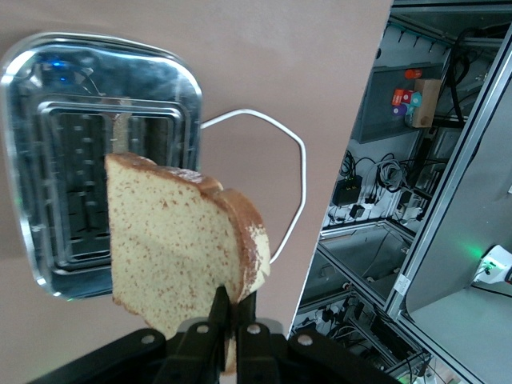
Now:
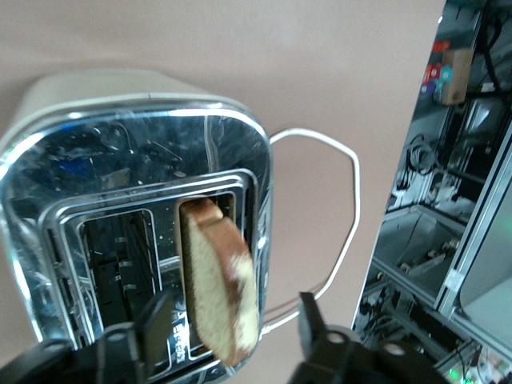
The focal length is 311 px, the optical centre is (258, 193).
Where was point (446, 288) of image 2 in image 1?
[395, 291]
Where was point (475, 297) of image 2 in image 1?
[422, 304]
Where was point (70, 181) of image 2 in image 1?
[54, 81]
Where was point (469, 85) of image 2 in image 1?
[437, 113]
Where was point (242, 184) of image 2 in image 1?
[176, 114]
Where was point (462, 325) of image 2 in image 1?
[407, 328]
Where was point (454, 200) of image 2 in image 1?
[418, 219]
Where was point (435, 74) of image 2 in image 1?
[407, 98]
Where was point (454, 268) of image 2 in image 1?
[403, 273]
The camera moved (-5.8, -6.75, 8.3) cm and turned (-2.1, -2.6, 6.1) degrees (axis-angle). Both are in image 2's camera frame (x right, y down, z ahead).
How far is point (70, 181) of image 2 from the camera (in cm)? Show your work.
Same point in image 1: (54, 81)
Lens distortion: small
With the camera's turn undone = (54, 81) rotated by (2.1, 2.6, -6.1) degrees = (60, 93)
Shift in y = 93 - 181 = -88 px
Pixels from centre = 93 - 193 = -100 px
Depth = (focal length · move down - pixels from centre · move ahead) / shift = (311 · (-6.75) - (-100) · 8.3) / (-88) = (-2099.25 - (-830)) / (-88) = -1269.25 / (-88) = 14.4 cm
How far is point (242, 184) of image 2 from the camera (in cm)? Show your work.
Same point in image 1: (176, 114)
Lens distortion: small
With the camera's turn undone = (176, 114) rotated by (2.1, 2.6, -6.1) degrees = (182, 111)
Shift in y = 111 - 184 = -73 px
Pixels from centre = 111 - 193 = -82 px
Depth = (focal length · move down - pixels from centre · move ahead) / shift = (311 · (-6.75) - (-82) · 8.3) / (-73) = (-2099.25 - (-680.6)) / (-73) = -1418.65 / (-73) = 19.4 cm
